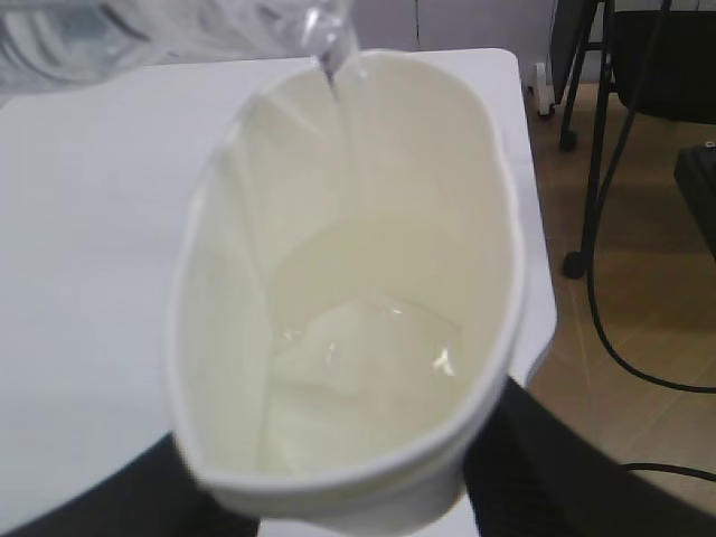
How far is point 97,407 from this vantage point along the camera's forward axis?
32.3 centimetres

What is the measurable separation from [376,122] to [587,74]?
6.026ft

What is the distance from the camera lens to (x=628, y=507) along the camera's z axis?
0.215 ft

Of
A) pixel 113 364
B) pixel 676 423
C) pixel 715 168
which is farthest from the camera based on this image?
pixel 676 423

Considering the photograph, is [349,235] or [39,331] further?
[39,331]

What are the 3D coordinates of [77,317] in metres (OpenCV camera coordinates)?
(-0.192, 0.046, 0.380)

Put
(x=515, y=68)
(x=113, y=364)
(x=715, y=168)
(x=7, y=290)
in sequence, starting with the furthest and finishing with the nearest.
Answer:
(x=515, y=68)
(x=7, y=290)
(x=113, y=364)
(x=715, y=168)

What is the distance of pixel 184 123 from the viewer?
0.568 metres

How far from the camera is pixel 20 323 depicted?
38.1 centimetres

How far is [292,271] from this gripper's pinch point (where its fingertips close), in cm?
4.2

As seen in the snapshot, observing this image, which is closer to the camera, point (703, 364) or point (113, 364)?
point (113, 364)

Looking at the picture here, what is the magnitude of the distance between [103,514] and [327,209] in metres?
0.088

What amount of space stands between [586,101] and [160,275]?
1795 mm

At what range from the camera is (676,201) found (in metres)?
1.438

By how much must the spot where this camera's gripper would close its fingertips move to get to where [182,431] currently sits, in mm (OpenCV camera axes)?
(-29, -8, -36)

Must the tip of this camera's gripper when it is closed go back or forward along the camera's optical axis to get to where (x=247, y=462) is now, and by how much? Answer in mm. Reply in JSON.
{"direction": "back", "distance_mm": 26}

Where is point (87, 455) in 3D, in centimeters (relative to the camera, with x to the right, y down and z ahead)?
(-14.7, 11.1, 30.1)

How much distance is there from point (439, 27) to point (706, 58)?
2.470ft

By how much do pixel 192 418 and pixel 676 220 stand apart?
154.1cm

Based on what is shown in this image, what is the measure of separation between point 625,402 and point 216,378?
3.711 feet

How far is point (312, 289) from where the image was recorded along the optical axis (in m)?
0.148

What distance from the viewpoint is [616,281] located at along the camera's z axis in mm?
1271

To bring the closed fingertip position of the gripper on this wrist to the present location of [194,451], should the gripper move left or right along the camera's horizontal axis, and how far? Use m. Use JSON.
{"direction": "left", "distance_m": 0.026}

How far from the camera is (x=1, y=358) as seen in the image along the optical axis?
1.181 ft

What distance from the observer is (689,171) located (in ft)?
0.952

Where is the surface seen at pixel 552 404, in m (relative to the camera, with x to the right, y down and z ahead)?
(0.376, 0.299, 1.075)

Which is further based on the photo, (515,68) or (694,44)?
(694,44)
